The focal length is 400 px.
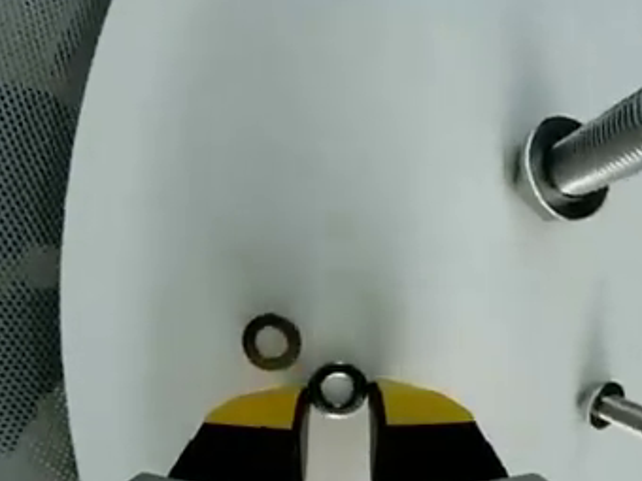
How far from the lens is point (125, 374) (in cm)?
13.0

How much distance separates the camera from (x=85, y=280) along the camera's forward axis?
133 millimetres

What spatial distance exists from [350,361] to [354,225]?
0.148ft

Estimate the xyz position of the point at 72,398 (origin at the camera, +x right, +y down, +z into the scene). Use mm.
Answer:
(-98, 65, 129)

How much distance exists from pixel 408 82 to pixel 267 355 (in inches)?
4.26

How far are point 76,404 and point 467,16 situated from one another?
0.733 ft

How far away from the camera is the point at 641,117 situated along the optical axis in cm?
6.8

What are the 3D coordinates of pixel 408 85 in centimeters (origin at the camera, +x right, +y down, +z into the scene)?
(3.2, -5.6, 13.6)

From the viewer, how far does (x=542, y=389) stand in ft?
0.41

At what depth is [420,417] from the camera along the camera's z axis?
86 millimetres

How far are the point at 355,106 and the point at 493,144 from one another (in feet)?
0.17

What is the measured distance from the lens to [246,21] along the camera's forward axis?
140 millimetres

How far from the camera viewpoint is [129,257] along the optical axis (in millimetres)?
133

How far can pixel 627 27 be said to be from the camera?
13.6cm

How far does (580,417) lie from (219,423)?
0.439 ft

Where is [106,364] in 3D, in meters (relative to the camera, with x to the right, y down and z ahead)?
(-0.080, 0.048, 0.130)

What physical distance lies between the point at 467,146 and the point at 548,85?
0.160 feet

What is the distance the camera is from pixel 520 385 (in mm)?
125
